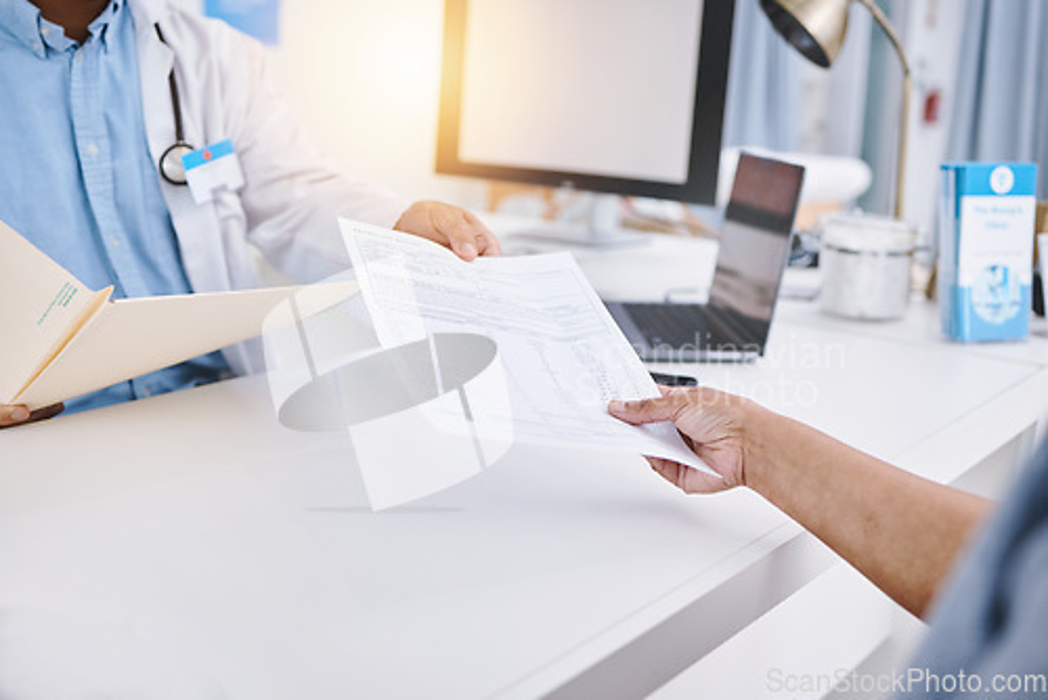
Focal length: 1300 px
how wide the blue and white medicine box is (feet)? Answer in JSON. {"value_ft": 0.3}
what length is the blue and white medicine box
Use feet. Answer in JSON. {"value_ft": 0.6}
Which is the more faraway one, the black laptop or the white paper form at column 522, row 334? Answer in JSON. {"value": "black laptop"}
